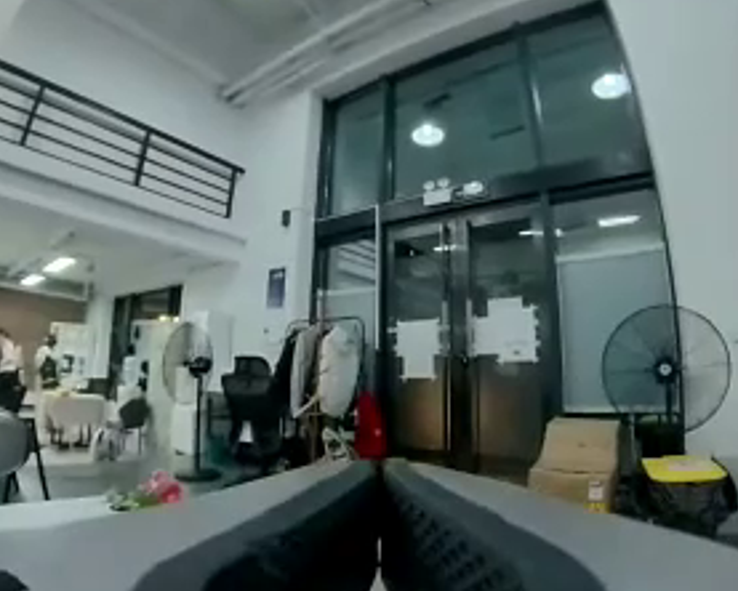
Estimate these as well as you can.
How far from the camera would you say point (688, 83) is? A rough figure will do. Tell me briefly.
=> 2.7 metres, roughly.
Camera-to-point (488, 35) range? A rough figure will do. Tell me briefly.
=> Estimated at 4.2 metres.
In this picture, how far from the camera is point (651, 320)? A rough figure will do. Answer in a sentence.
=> The camera is 2.7 metres from point (651, 320).
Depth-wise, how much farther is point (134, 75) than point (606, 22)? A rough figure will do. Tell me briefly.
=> Around 1.2 metres, I think.
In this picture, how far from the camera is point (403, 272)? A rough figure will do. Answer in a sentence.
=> It's about 4.5 metres away.
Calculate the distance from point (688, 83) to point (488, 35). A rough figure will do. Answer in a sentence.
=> I'd say 2.4 metres.
